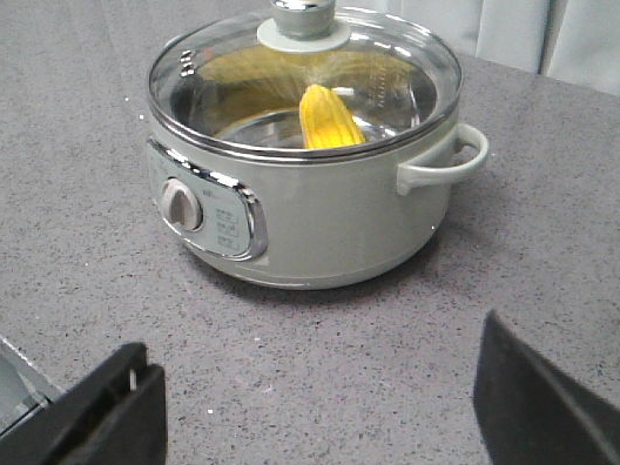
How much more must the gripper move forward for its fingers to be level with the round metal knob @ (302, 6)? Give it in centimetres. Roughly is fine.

33 cm

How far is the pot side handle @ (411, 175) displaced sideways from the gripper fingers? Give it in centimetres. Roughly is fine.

right by 6 cm

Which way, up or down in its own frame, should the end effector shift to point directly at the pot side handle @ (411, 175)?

down

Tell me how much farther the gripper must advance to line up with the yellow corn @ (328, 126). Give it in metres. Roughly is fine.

0.36 m

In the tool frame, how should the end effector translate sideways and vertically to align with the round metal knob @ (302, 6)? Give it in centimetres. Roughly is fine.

left by 1 cm, up by 7 cm

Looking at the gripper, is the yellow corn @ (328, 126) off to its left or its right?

right

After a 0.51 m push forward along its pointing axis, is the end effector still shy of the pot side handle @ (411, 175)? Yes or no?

no

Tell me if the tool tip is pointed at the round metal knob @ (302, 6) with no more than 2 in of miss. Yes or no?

no

